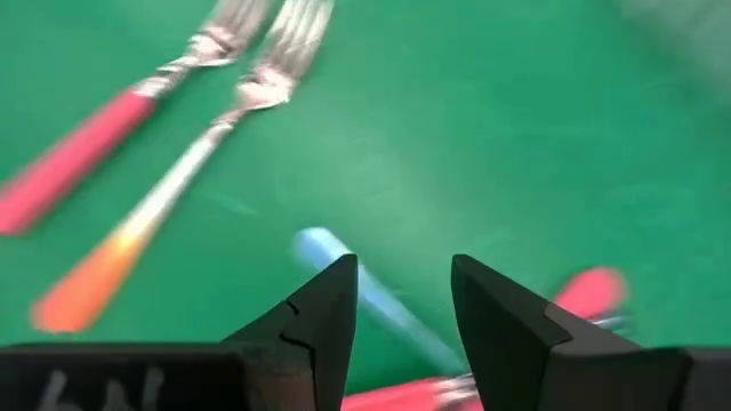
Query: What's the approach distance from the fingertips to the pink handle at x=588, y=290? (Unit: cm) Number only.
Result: 5.5
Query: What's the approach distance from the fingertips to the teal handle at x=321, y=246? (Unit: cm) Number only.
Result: 7.0
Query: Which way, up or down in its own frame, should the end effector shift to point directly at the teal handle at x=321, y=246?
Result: down
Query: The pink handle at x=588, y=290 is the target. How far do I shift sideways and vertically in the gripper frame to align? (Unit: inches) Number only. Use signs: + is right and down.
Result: (3.7, 1.7)
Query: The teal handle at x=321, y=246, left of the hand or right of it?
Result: left
